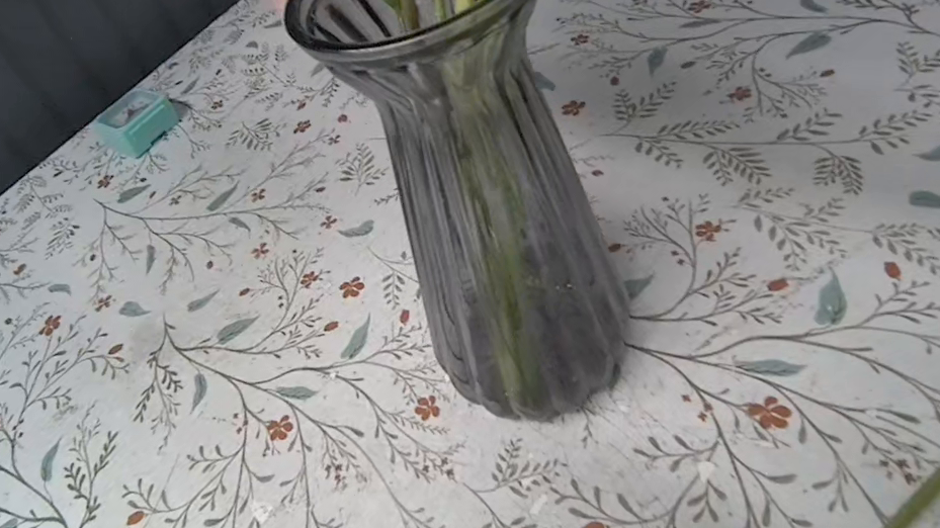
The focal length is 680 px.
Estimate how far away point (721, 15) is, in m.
0.509
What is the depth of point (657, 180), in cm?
42.1
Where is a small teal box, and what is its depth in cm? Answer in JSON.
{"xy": [137, 121], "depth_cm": 65.9}
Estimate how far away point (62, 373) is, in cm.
49.0
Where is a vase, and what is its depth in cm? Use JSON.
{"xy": [507, 244], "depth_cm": 27.8}
